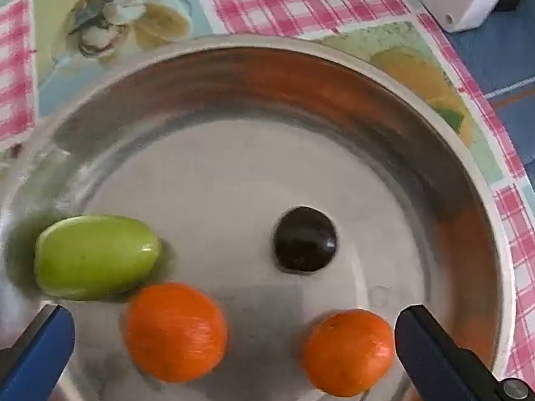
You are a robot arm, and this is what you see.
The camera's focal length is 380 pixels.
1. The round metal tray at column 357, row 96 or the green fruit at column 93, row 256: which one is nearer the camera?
The green fruit is closer to the camera.
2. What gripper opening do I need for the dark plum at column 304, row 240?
Maybe 2.7 centimeters.
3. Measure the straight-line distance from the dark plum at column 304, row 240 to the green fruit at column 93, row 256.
I get 8.4 centimeters.
